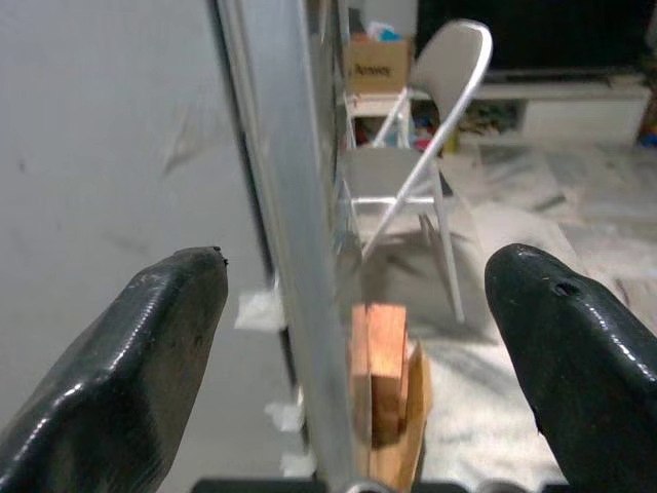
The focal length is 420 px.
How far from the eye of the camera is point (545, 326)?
77 mm

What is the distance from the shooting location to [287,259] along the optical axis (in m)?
0.240

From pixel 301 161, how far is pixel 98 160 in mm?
103

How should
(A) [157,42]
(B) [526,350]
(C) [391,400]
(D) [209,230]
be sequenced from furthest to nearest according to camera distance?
(C) [391,400]
(D) [209,230]
(A) [157,42]
(B) [526,350]

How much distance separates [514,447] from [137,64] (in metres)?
0.967

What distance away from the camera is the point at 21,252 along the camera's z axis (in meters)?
0.253

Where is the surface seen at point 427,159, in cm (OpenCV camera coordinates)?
(20.4, -18.2, 88.3)

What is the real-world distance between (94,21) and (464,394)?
1007mm

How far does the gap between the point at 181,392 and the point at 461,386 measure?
1032 mm

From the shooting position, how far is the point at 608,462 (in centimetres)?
6.4

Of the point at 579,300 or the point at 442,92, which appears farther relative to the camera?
the point at 442,92

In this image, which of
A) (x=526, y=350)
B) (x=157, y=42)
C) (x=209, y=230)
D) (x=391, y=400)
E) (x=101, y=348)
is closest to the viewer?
(x=101, y=348)

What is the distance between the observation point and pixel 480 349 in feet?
3.569

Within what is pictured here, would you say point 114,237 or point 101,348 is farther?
point 114,237

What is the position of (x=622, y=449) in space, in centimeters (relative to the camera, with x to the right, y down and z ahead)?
(4.3, 3.0, 6.2)

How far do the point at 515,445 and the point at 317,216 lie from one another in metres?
0.861

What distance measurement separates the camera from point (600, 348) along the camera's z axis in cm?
6.3

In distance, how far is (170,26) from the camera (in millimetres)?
173

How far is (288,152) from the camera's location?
0.211 m

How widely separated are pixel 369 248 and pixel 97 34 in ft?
2.827

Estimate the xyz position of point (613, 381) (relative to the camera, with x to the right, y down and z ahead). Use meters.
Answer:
(0.041, 0.020, 0.061)

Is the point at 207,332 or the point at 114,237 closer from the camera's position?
the point at 207,332

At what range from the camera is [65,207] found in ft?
0.756
